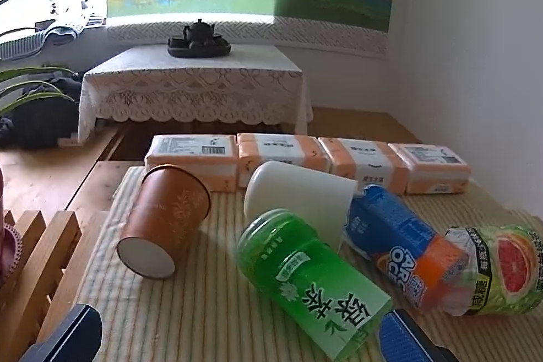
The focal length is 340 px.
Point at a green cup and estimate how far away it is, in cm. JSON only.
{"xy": [311, 290], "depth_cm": 22.3}
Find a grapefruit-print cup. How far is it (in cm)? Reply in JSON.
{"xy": [499, 268], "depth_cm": 21.7}
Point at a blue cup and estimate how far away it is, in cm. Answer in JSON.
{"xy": [399, 240], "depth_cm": 26.9}
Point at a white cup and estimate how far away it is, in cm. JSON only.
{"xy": [297, 195], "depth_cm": 30.6}
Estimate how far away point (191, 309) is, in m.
0.266
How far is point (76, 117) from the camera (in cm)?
116.9
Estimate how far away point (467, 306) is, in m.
0.229
